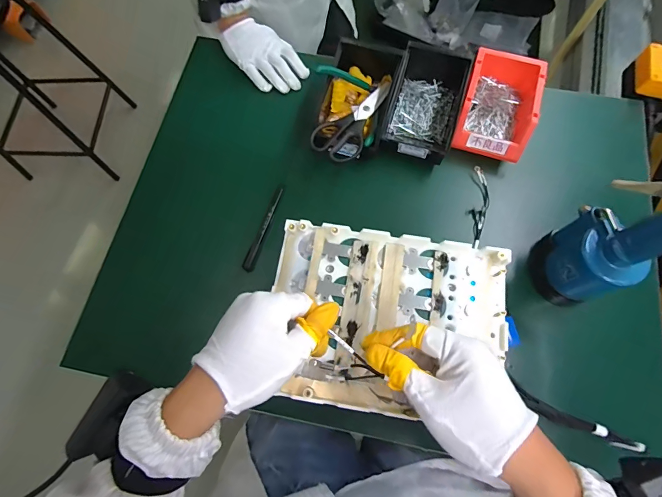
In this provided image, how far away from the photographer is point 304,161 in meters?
0.58

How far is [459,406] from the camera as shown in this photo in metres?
0.26

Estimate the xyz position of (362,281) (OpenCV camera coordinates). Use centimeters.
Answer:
(3.3, 3.4, 37.3)

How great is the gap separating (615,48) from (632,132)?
103.1 cm

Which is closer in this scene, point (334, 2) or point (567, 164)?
point (567, 164)

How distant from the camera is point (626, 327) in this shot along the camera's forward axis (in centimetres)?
53.1

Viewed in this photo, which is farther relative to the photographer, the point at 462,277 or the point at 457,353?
the point at 462,277

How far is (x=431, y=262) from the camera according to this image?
1.255 feet

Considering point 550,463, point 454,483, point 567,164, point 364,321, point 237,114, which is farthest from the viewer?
point 567,164

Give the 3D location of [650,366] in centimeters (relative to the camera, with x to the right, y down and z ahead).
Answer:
(44.2, 16.3, 50.4)

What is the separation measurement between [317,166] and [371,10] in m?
1.27

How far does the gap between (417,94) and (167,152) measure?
433mm

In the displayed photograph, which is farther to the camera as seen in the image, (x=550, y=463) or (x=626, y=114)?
(x=626, y=114)

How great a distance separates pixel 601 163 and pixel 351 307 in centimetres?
65.9

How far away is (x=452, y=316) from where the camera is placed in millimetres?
367

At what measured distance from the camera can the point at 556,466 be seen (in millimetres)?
251

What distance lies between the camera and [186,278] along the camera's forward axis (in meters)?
0.67

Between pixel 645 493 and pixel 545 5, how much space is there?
6.678ft

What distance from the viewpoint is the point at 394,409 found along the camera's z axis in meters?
0.33

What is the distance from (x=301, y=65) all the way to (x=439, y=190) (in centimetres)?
33.2

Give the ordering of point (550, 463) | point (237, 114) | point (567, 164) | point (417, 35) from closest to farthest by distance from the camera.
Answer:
point (550, 463) → point (237, 114) → point (567, 164) → point (417, 35)

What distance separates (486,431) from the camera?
0.25 metres

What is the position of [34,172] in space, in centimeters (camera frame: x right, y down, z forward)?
(-126.5, -32.4, 155.3)
